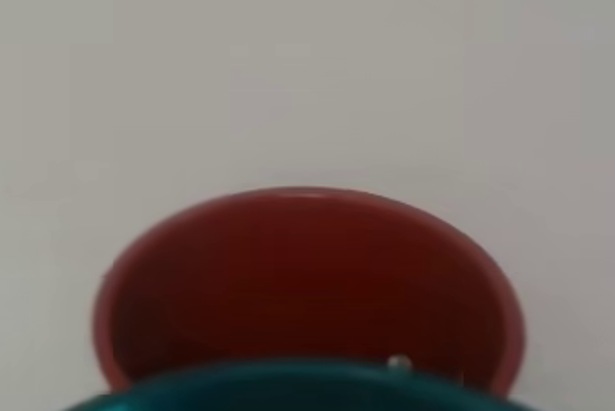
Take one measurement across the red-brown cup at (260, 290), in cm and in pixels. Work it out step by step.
Real span ≈ 8.2 cm
Endpoints: (101, 287), (515, 295)
Span in pixels = √((515 − 101)² + (295 − 287)²) = 414 px
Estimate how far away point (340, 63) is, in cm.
46.4
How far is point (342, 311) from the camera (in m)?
0.26
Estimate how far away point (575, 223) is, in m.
0.38
